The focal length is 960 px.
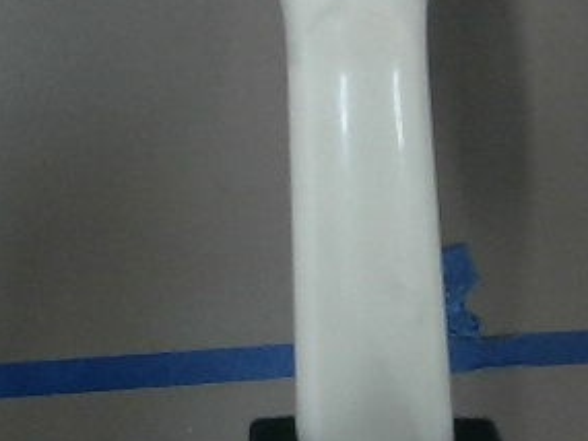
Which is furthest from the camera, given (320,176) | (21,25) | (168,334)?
(168,334)

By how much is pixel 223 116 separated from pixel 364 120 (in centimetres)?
11.1

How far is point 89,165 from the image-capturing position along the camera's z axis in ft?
0.831

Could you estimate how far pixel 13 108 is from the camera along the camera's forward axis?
9.79 inches

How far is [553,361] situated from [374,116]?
0.494 feet

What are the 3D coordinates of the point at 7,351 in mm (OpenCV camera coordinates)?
(-78, 35, 264)

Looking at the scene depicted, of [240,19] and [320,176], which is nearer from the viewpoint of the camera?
[320,176]

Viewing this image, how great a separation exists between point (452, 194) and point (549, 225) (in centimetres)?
2.8

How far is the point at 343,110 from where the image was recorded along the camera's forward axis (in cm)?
14.6

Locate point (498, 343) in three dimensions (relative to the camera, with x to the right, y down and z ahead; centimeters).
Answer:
(5.7, 3.4, 27.0)

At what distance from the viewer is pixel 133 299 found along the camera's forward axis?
0.860 ft

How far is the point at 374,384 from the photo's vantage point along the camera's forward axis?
0.468ft

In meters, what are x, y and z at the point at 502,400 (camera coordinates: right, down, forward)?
(0.058, 0.050, 0.274)

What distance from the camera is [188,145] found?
253mm

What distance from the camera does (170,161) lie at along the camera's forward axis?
25.4cm

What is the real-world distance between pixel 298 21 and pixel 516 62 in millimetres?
117

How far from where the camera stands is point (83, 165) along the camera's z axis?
253 millimetres

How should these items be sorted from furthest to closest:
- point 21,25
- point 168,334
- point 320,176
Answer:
point 168,334 > point 21,25 > point 320,176

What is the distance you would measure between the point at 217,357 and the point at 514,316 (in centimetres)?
8.3

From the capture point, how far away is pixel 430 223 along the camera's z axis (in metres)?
0.148

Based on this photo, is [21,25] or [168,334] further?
[168,334]

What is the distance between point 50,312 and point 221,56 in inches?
3.29
